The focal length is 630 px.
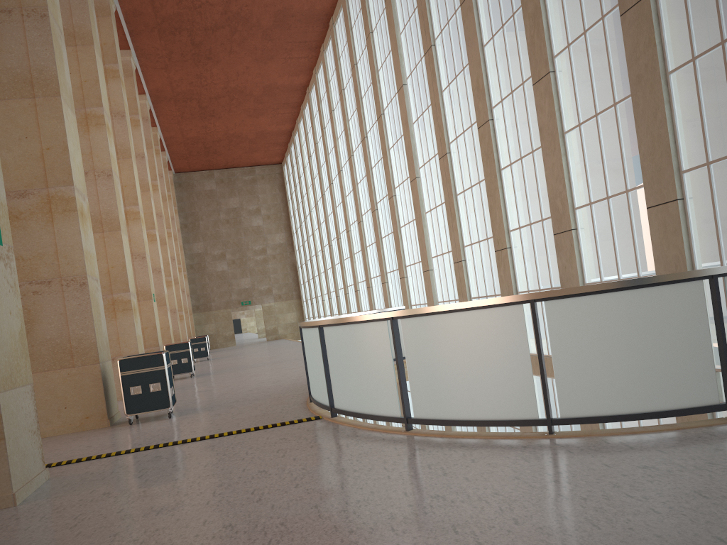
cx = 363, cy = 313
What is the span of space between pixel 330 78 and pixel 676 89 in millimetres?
28390

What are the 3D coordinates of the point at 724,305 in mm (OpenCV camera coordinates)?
(5815, -132, 10119)

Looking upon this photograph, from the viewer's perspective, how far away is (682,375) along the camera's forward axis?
7.22 m

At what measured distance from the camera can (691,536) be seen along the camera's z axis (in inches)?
170

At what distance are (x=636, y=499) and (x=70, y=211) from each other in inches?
529

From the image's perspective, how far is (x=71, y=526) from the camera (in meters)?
6.71

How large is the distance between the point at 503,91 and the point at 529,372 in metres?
10.9

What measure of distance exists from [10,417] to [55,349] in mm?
6459

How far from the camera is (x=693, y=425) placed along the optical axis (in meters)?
7.14

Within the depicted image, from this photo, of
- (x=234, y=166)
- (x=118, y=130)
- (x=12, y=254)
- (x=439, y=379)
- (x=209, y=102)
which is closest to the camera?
(x=439, y=379)

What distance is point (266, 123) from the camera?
4942 centimetres

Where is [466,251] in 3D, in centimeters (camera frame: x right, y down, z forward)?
(330, -200, 2023)

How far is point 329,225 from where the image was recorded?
42.8 metres

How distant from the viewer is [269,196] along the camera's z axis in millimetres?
62494

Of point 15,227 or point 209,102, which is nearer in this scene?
point 15,227

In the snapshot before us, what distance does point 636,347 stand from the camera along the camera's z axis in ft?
23.9

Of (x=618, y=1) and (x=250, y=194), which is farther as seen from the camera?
(x=250, y=194)

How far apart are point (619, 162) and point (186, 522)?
10255 millimetres

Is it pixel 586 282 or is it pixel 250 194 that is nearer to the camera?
pixel 586 282

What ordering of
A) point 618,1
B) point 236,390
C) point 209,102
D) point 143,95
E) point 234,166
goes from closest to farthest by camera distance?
point 618,1 → point 236,390 → point 143,95 → point 209,102 → point 234,166

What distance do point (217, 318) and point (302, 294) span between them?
8544mm

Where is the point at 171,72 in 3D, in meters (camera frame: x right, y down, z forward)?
(-11.37, -14.31, 37.19)

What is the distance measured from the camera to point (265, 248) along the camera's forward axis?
6230 cm
